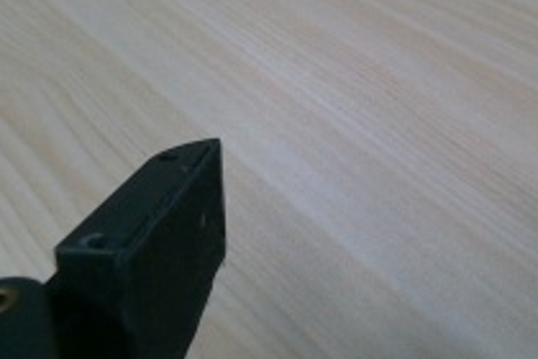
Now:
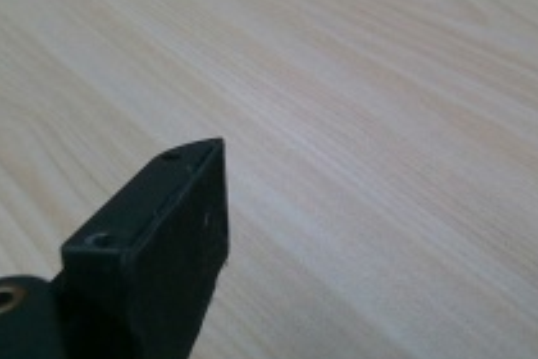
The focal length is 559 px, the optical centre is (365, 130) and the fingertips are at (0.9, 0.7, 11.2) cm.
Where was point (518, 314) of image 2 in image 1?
out of view
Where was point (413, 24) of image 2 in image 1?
out of view
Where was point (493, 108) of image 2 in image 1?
[524, 70]
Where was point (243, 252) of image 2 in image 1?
[262, 218]
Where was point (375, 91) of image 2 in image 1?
[400, 51]
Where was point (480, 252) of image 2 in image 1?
[513, 220]
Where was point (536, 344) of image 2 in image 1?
out of view
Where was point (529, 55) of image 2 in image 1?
out of view
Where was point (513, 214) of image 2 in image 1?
out of view
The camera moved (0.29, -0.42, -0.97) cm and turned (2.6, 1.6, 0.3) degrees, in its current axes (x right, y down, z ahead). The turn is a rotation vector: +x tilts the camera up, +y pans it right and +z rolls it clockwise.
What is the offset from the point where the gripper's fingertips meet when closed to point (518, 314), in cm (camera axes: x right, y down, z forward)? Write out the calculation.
Same point in image 1: out of view, so can't triangulate
Depth ~ 15.1 cm
Right of the camera = (x - centre x) * depth / focal length = (518 - 365) * 15.1 / 559 = 4.1 cm
Down from the camera = (y - centre y) * depth / focal length = (314 - 130) * 15.1 / 559 = 5.0 cm
Offset = (right, down, depth) - fingertips = (4.1, 5.0, 15.1) - (0.9, 0.7, 11.2) = (3.2, 4.3, 3.9) cm
Between the fingers? no
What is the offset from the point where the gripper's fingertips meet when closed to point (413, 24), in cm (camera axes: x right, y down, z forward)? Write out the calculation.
Same point in image 1: out of view, so can't triangulate
Depth ~ 23.3 cm
Right of the camera = (x - centre x) * depth / focal length = (413 - 365) * 23.3 / 559 = 2.0 cm
Down from the camera = (y - centre y) * depth / focal length = (24 - 130) * 23.3 / 559 = -4.4 cm
Offset = (right, down, depth) - fingertips = (2.0, -4.4, 23.3) - (0.9, 0.7, 11.2) = (1.1, -5.1, 12.1) cm
Between the fingers? no
